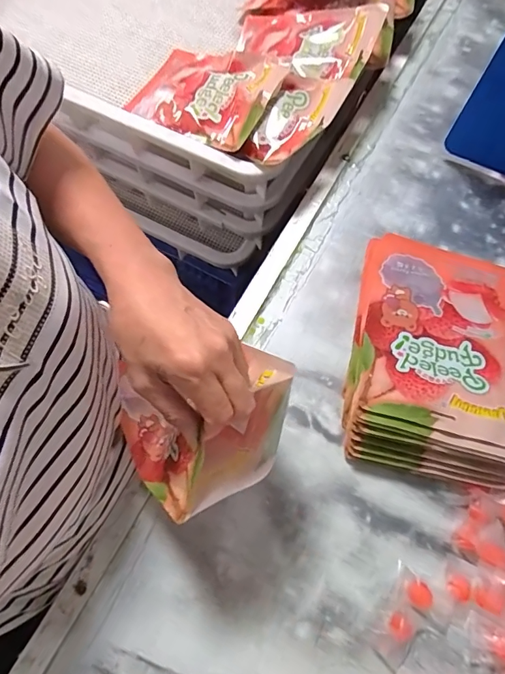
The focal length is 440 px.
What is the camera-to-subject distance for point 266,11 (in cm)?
67.4

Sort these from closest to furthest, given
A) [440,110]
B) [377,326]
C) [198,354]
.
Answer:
[198,354] < [377,326] < [440,110]

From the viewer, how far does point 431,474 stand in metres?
0.431

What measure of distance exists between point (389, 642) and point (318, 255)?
402 mm

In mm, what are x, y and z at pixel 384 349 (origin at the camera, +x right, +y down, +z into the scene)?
(134, 13, 441)

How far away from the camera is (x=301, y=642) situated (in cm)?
38.4

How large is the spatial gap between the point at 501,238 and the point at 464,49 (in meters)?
0.361

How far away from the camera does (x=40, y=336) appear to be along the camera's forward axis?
0.261 metres

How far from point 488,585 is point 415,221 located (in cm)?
40.8

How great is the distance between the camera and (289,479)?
43.3 centimetres

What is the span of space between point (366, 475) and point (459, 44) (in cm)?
69.8

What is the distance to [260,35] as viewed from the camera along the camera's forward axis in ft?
2.125

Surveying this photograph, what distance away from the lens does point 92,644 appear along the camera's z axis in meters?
0.373

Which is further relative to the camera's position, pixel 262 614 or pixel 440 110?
pixel 440 110

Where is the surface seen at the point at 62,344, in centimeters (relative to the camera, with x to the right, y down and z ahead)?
(-12.1, 0.5, 27.7)

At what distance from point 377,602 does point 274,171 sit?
47.7 centimetres

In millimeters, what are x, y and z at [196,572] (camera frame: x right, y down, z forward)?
(-52, 218, 403)

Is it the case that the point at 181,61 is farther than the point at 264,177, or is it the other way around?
the point at 181,61

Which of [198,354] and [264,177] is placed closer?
[198,354]

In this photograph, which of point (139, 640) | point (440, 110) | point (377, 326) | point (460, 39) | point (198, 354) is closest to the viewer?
point (198, 354)

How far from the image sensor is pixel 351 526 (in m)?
0.420

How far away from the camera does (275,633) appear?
38.6cm

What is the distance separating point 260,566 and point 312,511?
0.071m
